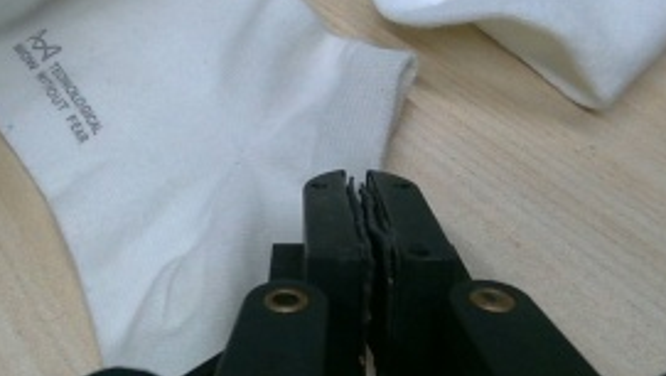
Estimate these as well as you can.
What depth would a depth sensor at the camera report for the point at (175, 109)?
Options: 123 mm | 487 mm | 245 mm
123 mm
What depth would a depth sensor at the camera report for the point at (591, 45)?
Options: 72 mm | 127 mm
127 mm
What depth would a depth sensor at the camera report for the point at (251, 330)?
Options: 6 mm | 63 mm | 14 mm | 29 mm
63 mm
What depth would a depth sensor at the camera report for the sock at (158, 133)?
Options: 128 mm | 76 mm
128 mm
